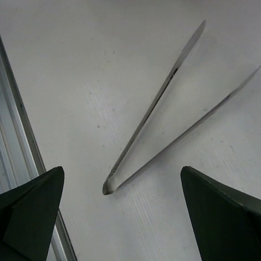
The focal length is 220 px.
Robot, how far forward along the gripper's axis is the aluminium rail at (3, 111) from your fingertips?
Close to 0.211 metres.

